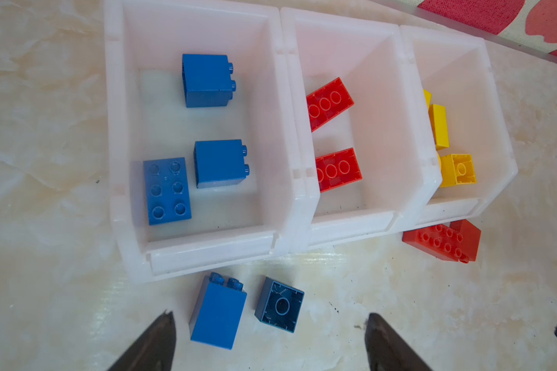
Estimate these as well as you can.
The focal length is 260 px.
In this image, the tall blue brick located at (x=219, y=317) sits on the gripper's left.
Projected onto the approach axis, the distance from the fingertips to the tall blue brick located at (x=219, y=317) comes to 67 millimeters.
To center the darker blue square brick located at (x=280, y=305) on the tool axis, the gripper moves 8 millimeters right and 107 millimeters down.
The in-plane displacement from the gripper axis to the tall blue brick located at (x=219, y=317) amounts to 38 millimeters left and 87 millimeters down.
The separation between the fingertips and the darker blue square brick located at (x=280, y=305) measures 142 millimeters.
